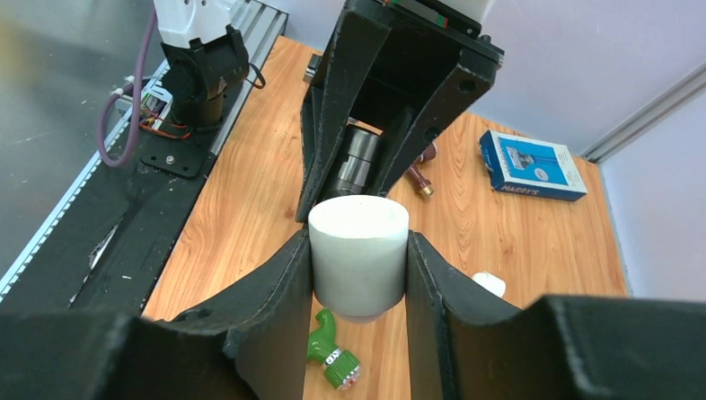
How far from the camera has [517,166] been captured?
2.220 ft

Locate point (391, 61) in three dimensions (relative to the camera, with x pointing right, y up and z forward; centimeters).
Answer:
(1.9, 7.0, 19.5)

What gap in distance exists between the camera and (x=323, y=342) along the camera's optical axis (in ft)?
1.399

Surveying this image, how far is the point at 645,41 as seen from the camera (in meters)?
0.644

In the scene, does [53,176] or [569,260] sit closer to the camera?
[53,176]

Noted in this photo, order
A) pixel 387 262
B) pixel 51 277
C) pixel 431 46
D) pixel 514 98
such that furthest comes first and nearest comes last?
pixel 514 98, pixel 51 277, pixel 431 46, pixel 387 262

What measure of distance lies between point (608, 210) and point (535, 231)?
8.60 inches

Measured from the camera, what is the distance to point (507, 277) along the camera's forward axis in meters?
0.585

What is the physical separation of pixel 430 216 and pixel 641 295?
16.26 inches

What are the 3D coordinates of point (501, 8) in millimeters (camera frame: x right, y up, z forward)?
(253, 325, 645)

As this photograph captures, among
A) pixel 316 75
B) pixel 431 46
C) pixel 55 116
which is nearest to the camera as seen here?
pixel 431 46

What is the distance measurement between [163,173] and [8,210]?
15.5 centimetres

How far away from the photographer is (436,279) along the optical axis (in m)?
0.096

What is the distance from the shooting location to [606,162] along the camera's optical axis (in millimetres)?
830

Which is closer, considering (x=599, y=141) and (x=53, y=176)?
(x=53, y=176)

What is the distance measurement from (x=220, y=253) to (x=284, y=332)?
40.1 centimetres

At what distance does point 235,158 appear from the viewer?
1.759ft

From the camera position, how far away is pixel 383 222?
12.5cm

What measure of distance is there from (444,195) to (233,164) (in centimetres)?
33.1

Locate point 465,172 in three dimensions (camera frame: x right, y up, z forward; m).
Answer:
(0.198, 0.049, 0.672)

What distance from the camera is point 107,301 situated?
39.7cm

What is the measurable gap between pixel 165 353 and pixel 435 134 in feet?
0.589

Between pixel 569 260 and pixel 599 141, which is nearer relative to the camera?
pixel 569 260
